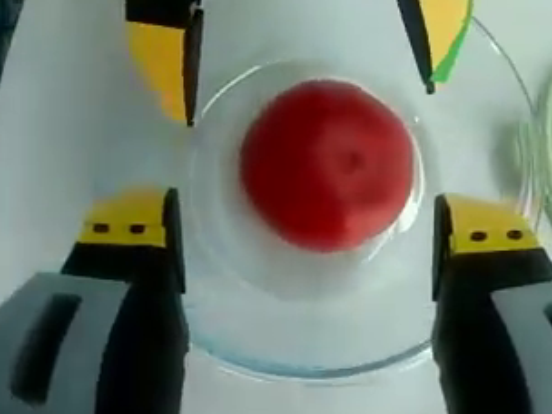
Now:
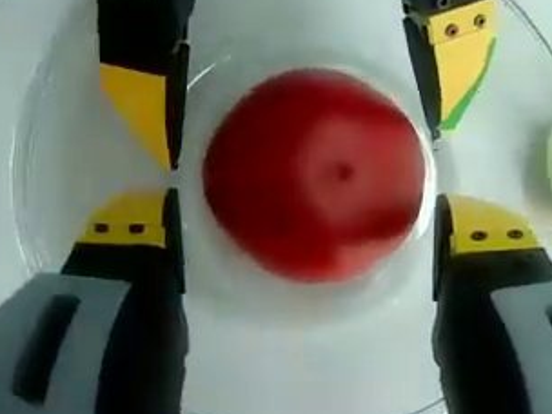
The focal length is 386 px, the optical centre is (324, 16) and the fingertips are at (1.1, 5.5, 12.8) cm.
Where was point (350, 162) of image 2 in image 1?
[354, 150]
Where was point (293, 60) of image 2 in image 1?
[295, 73]
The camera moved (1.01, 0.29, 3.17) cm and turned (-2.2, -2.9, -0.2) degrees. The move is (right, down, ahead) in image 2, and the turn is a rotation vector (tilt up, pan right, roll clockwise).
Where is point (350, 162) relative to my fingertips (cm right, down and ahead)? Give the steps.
Match in image 1: (354, 150)
Lens distortion: small
With the camera's turn undone = (354, 150) rotated by (2.2, 2.9, 0.2) degrees = (373, 134)
Shift in y = 134 - 162 = -28 px
Pixels from centre = 134 - 16 = 118 px
Depth = (focal length * move down - pixels from centre * move ahead) / shift = (386 * 0.29 - 118 * 3.17) / (-28) = (111.94 - 374.06) / (-28) = -262.12 / (-28) = 9.4 cm
Right of the camera: about 0.7 cm
Down from the camera: about 3.7 cm
Offset = (right, down, depth) - fingertips = (0.7, 3.7, 9.4) - (1.1, 5.5, 12.8) = (-0.4, -1.8, -3.4) cm
Between the fingers? no
